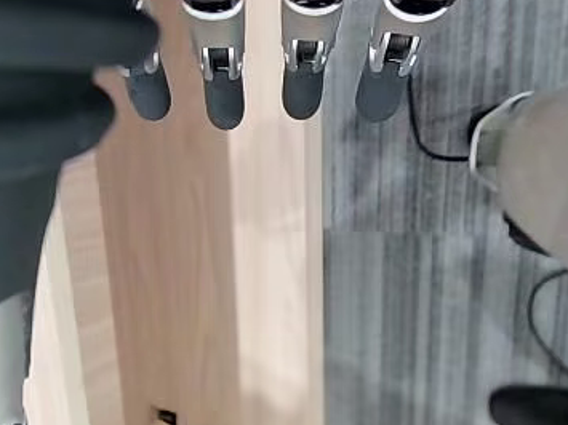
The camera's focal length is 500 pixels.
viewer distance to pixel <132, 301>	78.4 centimeters
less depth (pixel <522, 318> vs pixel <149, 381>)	pixel <522, 318>
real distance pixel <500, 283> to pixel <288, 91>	56.9 centimeters
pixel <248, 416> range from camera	74.4 centimeters
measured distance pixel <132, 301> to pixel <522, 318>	54.6 centimeters
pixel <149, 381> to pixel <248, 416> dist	17.9 centimeters
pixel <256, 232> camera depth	69.5 centimeters
